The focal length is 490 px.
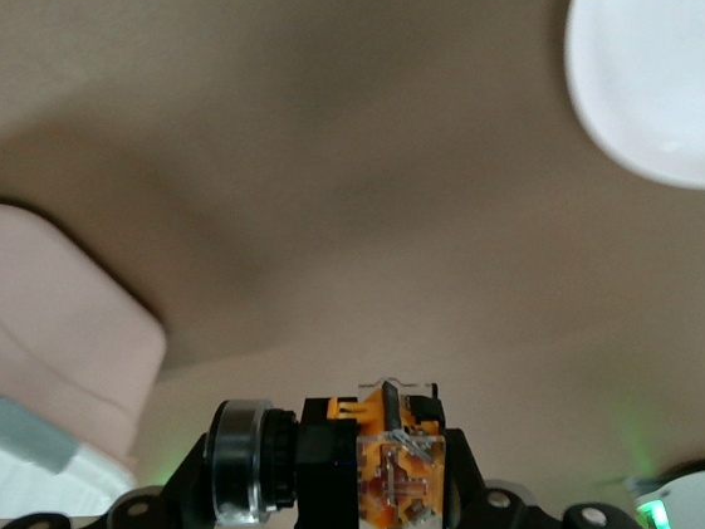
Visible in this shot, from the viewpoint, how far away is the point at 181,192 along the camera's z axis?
0.338 m

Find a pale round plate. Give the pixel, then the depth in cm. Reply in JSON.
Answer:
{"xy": [675, 69], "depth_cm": 23.1}

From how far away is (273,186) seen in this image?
32.3 cm

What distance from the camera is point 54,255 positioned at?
1.224 ft

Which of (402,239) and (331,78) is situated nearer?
(331,78)

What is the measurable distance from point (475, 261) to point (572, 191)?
81mm

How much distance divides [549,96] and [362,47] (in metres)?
0.101

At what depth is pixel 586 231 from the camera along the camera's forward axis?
0.309 metres

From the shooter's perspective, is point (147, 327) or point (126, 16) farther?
point (147, 327)

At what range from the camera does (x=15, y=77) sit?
0.295m

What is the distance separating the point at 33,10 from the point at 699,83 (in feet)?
1.134

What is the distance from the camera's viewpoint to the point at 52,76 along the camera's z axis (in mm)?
290

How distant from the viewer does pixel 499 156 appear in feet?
0.924

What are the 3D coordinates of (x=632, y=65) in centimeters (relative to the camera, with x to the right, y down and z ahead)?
(13.6, -9.7, 23.3)

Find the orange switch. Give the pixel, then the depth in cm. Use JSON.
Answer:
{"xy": [392, 473], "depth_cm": 12.9}

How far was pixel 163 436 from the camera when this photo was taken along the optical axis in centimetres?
64.4

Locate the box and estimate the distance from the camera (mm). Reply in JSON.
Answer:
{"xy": [34, 333], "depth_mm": 335}

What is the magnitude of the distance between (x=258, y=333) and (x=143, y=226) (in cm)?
13.9

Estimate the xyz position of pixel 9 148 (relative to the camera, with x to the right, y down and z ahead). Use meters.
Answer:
(-0.233, -0.079, 0.334)

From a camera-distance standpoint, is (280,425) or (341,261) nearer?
(280,425)
